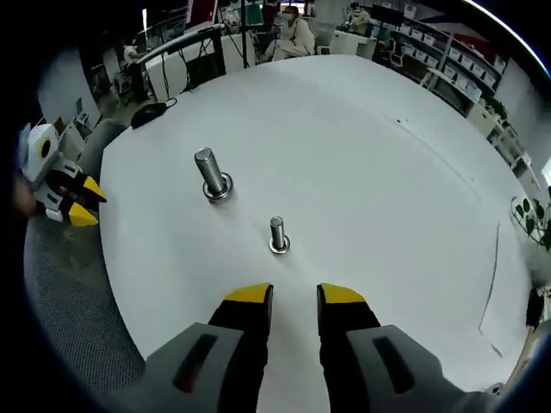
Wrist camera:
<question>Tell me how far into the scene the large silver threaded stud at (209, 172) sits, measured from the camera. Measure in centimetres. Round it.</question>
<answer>The camera is 17 cm from the large silver threaded stud at (209, 172).</answer>
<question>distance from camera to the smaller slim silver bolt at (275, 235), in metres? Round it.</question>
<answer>The depth is 0.14 m.</answer>
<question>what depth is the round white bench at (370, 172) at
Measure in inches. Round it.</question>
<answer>That's 9 in.</answer>
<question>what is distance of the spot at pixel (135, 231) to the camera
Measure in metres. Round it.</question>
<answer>Around 0.18 m.</answer>
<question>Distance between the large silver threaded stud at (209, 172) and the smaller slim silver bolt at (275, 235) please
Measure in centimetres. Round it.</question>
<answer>About 9 cm, straight-line.</answer>
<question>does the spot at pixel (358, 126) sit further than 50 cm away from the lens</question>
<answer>nope</answer>
